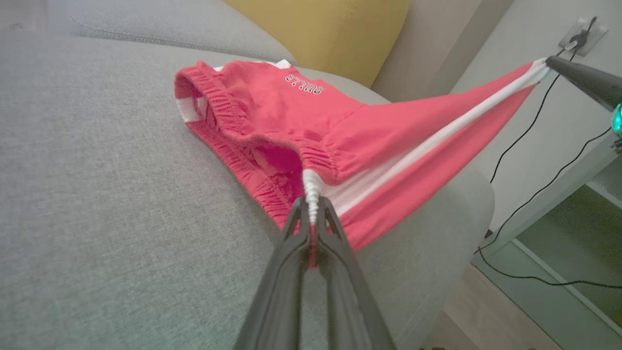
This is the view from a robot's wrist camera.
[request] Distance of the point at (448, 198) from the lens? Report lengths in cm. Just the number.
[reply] 30.5
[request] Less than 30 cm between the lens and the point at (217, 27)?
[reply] nope
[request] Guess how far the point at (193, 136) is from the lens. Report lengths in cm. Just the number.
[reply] 18.7
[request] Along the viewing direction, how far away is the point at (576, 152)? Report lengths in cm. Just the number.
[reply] 69.1
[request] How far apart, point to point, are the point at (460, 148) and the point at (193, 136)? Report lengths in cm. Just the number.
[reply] 19.0
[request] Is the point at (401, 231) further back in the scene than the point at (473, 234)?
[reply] nope
